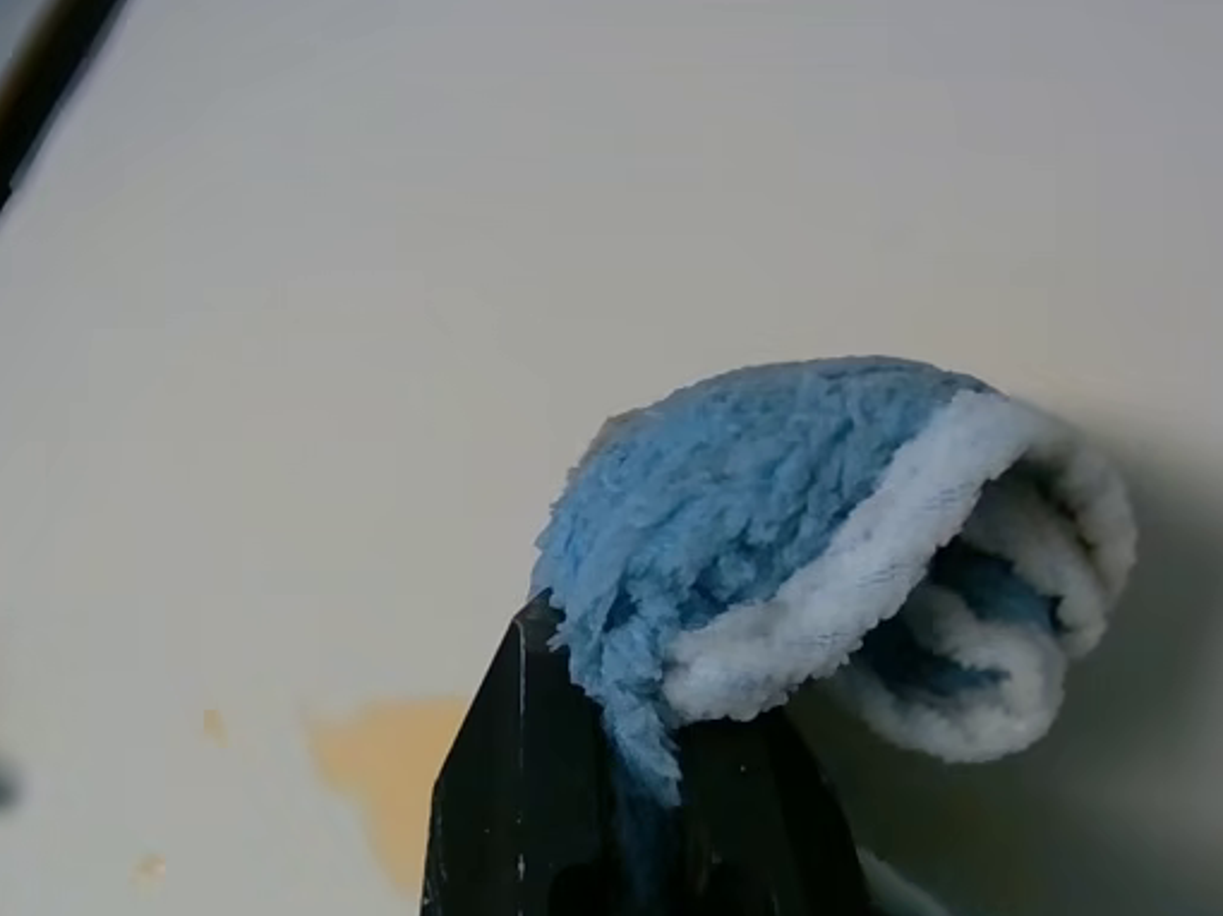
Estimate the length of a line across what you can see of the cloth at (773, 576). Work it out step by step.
Actual size ~ 6.2 cm
Opposite edges: (562, 609), (1134, 522)
Size in the image = sqrt((1134 - 562)**2 + (609 - 522)**2) = 579 px
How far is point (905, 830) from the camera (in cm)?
14.7
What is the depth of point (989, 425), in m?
0.092
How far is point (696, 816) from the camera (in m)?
0.085
